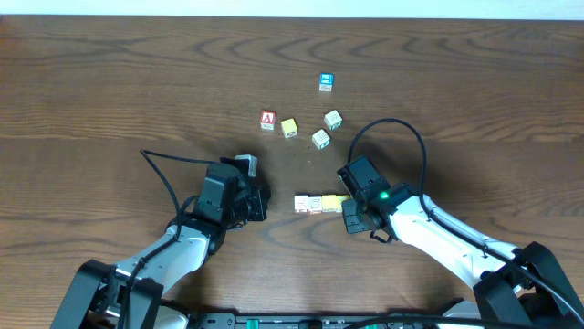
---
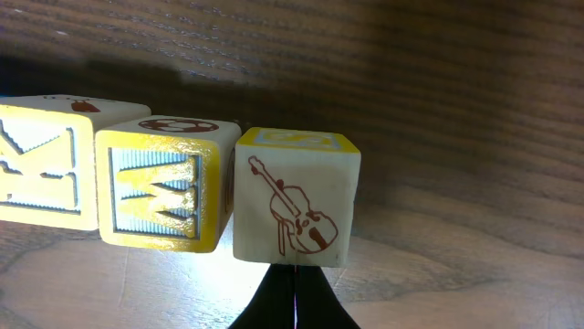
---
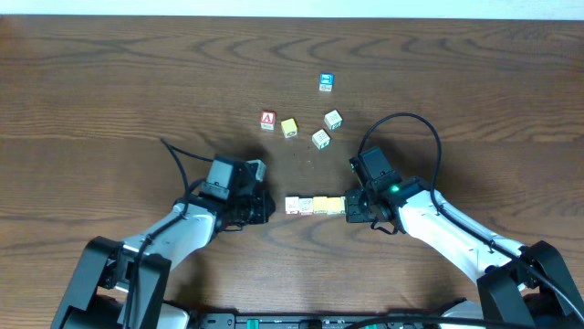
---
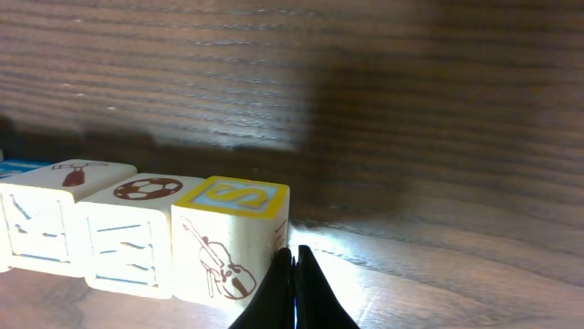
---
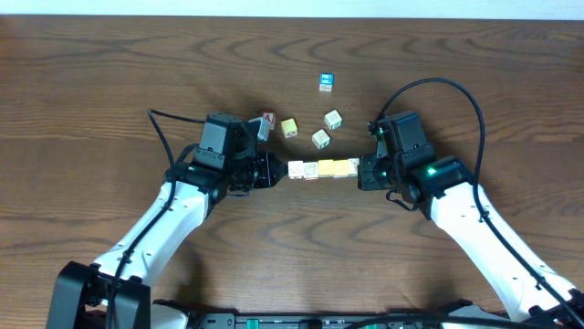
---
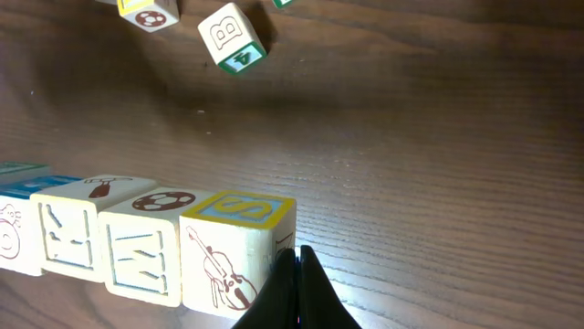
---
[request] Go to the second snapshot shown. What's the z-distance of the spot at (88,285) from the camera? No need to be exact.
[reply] Close to 11 cm.
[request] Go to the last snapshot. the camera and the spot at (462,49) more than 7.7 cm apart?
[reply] Yes.
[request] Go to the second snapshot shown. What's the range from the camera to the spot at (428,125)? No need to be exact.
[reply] The depth is 10 cm.
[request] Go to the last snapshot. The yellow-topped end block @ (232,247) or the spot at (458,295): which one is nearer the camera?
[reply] The yellow-topped end block @ (232,247) is the nearer one.
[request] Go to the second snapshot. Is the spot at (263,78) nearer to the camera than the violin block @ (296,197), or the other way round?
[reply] The violin block @ (296,197) is closer.
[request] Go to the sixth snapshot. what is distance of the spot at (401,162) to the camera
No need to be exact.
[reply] Its depth is about 19 cm.
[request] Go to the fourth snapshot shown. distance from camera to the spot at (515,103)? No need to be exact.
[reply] Depth: 9 cm.
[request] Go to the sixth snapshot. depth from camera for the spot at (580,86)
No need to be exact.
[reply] It's 17 cm away.
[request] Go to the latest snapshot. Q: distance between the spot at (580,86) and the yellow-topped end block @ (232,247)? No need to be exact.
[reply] It's about 21 cm.
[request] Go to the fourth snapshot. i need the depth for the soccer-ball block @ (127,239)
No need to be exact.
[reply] The depth is 9 cm.
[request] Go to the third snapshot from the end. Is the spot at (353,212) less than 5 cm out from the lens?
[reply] No.
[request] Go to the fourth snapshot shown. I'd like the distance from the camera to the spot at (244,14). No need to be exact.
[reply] Looks like 9 cm.
